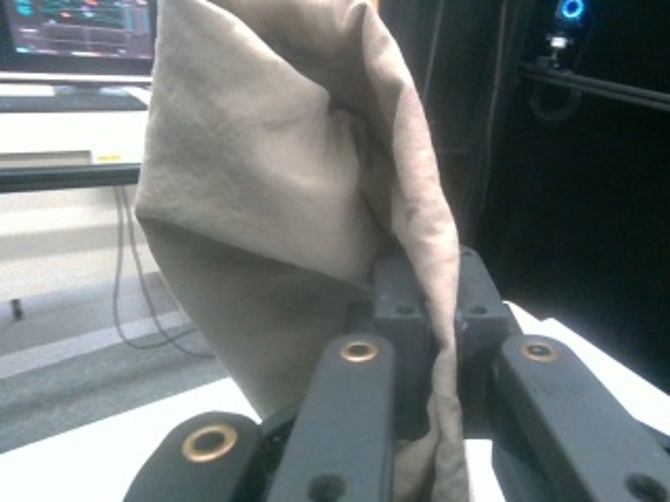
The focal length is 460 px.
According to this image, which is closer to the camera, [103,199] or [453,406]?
[453,406]

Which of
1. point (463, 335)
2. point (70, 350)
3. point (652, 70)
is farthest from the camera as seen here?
point (70, 350)

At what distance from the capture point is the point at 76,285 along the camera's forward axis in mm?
1423

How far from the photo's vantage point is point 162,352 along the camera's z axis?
153.7 centimetres

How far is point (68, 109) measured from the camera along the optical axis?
1343 millimetres

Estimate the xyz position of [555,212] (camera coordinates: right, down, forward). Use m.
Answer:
(0.728, -0.128, 1.430)

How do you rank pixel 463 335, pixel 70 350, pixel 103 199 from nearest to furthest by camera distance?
pixel 463 335, pixel 103 199, pixel 70 350

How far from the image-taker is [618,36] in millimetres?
1192

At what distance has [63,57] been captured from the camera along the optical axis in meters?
1.451

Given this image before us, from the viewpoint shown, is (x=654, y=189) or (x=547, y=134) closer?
(x=654, y=189)

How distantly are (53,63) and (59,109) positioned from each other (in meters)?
0.220

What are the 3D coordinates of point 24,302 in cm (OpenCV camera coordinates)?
(-108.1, 18.0, 169.6)

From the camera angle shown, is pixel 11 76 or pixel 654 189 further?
pixel 11 76

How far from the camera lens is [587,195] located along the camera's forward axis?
4.362ft

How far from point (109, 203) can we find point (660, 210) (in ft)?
5.051

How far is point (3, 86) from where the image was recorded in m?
1.414

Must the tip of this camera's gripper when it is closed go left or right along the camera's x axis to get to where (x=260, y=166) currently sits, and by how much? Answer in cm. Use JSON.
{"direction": "left", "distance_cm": 3.7}

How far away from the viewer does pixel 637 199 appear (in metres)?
1.198

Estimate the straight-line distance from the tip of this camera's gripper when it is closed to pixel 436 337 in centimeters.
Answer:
3.2

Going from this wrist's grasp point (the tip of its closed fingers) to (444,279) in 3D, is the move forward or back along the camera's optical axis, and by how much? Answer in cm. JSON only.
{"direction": "back", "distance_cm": 2.8}

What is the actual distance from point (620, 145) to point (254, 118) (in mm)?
1430

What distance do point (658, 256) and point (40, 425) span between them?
67.54 inches

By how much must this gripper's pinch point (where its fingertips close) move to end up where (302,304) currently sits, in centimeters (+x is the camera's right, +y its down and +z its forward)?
(-3.0, 0.8, 2.2)

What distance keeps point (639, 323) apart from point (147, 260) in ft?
4.903

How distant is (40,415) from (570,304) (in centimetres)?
157.7

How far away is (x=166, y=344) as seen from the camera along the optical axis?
5.174 ft

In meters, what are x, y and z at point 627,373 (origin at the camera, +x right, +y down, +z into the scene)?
(0.450, 0.189, 0.656)
